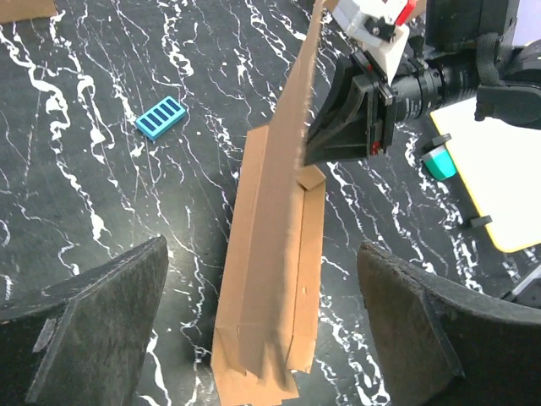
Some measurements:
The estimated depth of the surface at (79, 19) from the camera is 43.1cm.
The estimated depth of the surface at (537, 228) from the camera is 50.3cm.
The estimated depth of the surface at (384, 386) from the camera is 40.6cm.
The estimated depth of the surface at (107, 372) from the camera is 9.5cm.
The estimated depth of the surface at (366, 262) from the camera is 13.5cm.
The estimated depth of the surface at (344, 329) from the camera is 41.9cm.
